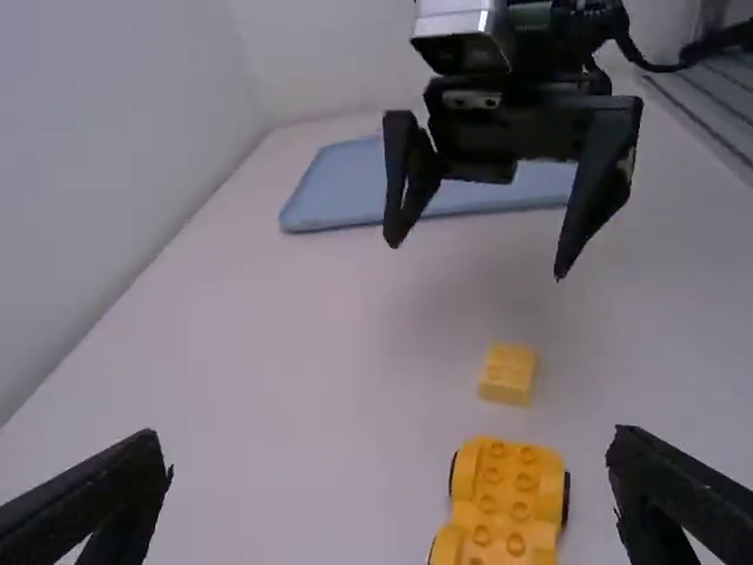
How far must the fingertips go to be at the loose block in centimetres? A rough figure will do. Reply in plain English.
The fingertips are 23 cm from the loose block.

